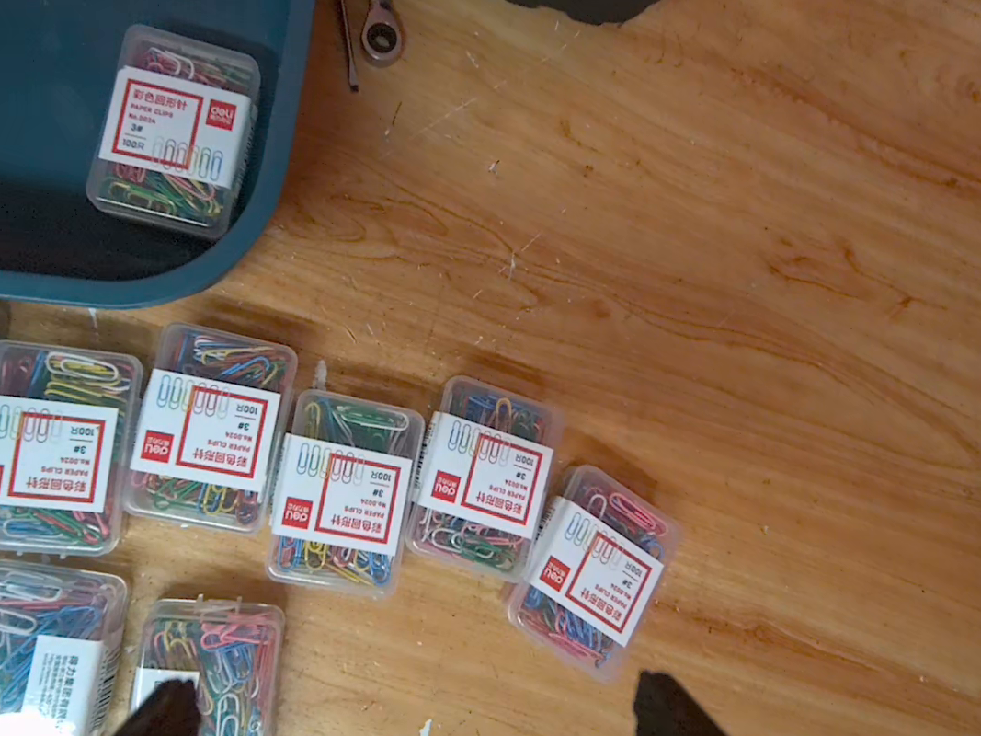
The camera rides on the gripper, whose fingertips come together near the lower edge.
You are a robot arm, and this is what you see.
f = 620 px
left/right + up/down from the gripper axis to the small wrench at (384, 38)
0.018 metres left and 0.085 metres up
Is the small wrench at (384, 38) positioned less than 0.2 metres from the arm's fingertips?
Nope
